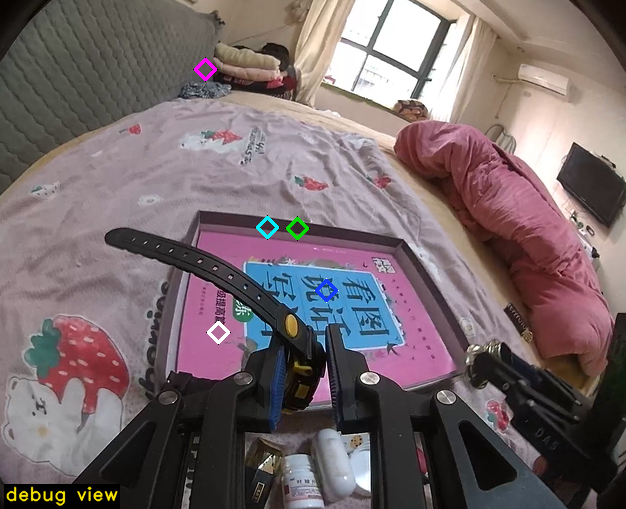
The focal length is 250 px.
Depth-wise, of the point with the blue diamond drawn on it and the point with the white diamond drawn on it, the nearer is the point with the white diamond drawn on it.
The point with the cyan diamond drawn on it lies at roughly 12.3 inches from the camera.
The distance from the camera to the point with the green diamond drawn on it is 12.7 inches.
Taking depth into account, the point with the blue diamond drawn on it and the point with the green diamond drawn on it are 3.7 inches apart.
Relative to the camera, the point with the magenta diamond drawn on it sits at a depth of 45.2 inches.
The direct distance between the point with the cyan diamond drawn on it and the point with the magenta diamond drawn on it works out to 61.4 inches.
